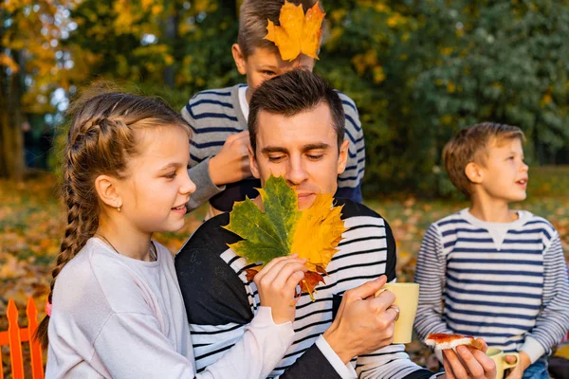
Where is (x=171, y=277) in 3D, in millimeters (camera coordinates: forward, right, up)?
(2129, -389, -301)

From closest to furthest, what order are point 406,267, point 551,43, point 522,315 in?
point 522,315
point 406,267
point 551,43

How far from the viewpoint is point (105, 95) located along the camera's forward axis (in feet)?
7.20

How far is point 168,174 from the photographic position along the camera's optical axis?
201 cm

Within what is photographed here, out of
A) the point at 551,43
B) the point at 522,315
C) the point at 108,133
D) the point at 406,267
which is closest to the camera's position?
the point at 108,133

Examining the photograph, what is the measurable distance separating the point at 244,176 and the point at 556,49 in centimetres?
1013

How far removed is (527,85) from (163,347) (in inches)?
406

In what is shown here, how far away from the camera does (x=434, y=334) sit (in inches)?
79.9

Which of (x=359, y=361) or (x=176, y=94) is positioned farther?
(x=176, y=94)

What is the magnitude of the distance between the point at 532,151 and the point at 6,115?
1540 centimetres

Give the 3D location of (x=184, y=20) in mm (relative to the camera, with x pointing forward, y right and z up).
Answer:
(13938, -2246, 3799)

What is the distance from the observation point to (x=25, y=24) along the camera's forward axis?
13359mm

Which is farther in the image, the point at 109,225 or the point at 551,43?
the point at 551,43

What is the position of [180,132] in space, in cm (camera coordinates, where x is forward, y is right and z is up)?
(210, -35, 19)

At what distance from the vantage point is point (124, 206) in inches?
79.4

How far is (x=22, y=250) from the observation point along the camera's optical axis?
26.4 ft

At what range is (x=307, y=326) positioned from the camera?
2.23m

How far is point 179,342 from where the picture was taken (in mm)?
2002

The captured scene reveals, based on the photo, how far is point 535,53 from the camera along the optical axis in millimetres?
10992

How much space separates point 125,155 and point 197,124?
103 cm

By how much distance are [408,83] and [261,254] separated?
36.6 ft

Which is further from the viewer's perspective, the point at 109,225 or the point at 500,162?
the point at 500,162

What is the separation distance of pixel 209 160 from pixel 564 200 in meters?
12.2
